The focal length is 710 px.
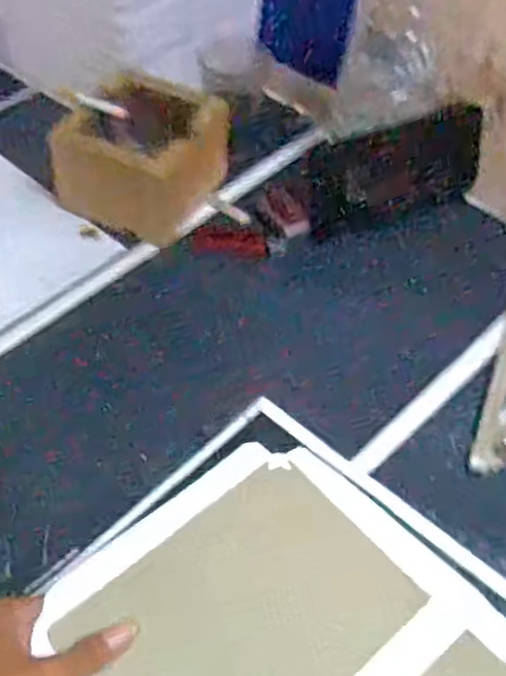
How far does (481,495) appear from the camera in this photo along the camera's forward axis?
522 mm

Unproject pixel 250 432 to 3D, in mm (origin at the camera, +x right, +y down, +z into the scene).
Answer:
(-3, 75, 539)

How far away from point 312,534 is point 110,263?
317mm

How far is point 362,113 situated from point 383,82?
0.031 m

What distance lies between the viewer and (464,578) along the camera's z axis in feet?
1.559

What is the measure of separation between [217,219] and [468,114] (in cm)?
23.8

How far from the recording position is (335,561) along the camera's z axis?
18.62 inches

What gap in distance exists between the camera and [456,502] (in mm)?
521

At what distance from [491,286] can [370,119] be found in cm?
19.3

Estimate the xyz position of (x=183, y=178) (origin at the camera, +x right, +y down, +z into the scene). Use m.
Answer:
(-0.065, -0.135, 0.666)

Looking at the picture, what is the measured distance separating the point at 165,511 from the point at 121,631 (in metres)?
0.097

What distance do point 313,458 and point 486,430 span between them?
0.136 m

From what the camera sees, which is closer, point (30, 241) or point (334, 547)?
point (334, 547)

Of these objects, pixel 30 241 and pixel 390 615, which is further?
pixel 30 241

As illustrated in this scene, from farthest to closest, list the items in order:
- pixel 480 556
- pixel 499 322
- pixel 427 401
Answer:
1. pixel 499 322
2. pixel 427 401
3. pixel 480 556

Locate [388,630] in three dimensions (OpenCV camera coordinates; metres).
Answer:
(0.089, 0.194, 0.453)

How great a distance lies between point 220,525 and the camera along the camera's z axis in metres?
0.467

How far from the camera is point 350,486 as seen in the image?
0.510 meters

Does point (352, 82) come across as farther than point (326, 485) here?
Yes

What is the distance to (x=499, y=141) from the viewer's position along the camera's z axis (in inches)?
29.86

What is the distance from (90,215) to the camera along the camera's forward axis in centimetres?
69.3

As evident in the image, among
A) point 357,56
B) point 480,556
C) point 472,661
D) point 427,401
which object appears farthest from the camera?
point 357,56

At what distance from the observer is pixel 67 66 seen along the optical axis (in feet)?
2.556
